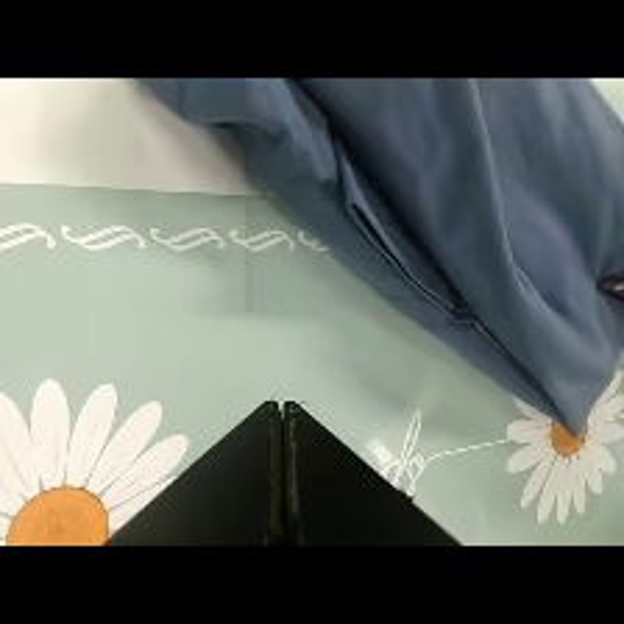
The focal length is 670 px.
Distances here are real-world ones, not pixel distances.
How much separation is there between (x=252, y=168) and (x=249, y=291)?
52mm

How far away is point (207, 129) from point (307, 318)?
9.3 cm

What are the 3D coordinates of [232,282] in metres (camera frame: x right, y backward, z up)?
(-0.025, -0.282, 0.017)

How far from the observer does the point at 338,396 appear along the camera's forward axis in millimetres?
317

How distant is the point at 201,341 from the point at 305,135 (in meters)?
0.097

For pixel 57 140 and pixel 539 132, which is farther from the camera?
pixel 539 132

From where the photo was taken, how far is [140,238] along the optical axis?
0.260m

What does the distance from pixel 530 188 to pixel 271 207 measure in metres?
0.162

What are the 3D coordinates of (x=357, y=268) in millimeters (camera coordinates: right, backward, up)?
(32, -316, 26)

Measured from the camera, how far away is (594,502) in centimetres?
43.7

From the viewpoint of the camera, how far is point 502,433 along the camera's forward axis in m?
0.382

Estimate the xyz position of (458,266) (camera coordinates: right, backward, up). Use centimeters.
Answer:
(8.2, -32.7, 2.8)

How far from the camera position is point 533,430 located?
0.396 meters

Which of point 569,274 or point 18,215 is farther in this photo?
point 569,274

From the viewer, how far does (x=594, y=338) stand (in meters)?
0.391

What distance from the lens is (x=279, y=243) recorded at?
0.960 feet

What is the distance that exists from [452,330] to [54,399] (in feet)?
0.668

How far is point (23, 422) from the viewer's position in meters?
0.242

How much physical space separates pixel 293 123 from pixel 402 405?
0.150m

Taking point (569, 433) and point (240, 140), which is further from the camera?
point (569, 433)

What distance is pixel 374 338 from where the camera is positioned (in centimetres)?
32.6
